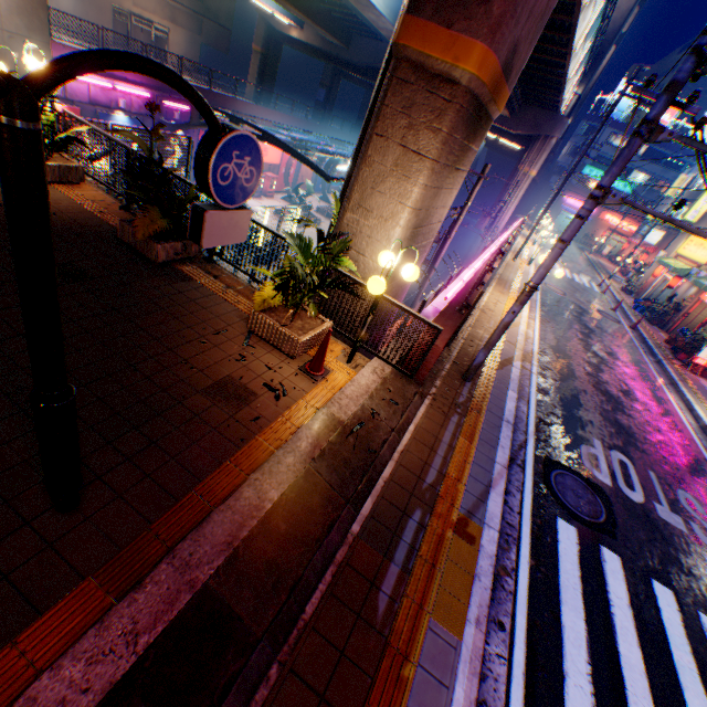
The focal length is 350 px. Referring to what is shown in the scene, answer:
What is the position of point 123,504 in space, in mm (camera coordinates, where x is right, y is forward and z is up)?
(-2156, 3309, -1411)

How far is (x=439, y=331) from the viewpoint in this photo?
6055 mm

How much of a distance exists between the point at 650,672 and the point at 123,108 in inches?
1185

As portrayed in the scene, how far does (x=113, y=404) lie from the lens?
13.4 feet

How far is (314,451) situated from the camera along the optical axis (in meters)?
4.52

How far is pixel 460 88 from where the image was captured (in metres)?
5.29

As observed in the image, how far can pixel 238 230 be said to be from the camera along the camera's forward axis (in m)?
2.99

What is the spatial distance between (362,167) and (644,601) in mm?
8111

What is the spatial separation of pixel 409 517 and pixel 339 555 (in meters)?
1.11

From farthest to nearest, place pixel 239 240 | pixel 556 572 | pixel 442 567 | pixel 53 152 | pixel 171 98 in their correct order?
pixel 171 98
pixel 53 152
pixel 556 572
pixel 442 567
pixel 239 240

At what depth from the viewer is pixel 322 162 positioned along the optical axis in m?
40.9

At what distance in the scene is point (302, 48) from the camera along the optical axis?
120 ft

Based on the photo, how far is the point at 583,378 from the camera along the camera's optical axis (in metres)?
11.2

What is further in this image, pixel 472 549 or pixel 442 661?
pixel 472 549

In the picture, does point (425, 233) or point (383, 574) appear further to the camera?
point (425, 233)

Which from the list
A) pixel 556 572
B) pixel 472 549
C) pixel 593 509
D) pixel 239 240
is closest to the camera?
pixel 239 240

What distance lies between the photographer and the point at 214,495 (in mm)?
3664

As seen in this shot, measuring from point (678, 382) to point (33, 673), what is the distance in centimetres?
1896

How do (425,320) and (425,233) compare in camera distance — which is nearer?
(425,320)

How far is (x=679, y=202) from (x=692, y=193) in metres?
46.1

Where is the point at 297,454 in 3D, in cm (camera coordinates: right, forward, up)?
(-69, 439, -125)

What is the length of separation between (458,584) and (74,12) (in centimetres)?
5127

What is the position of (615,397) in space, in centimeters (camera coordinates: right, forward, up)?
(812, 1094, -135)
